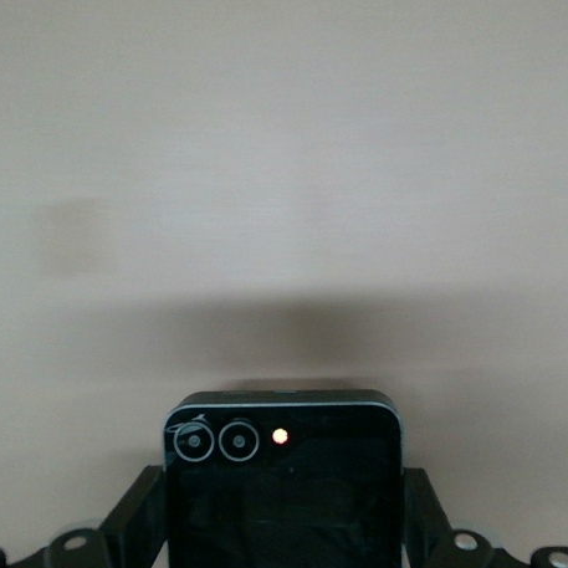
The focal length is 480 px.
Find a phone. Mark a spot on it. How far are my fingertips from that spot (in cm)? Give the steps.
Where the fingertips would meet: at (284, 485), depth ≈ 16.4 cm
Phone: at (284, 479), depth ≈ 14.2 cm
Forward = object depth - fingertip depth = 14.2 - 16.4 = -2.2 cm
Right of the fingertips ≈ 0.1 cm
Down from the fingertips ≈ -1.0 cm
Straight-line distance = sqrt(forward^2 + right^2 + down^2) = sqrt((-2.2)^2 + 0.1^2 + (-1.0)^2) = 2.4 cm
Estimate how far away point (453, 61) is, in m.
0.181
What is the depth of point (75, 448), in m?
0.194
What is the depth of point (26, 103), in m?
0.181
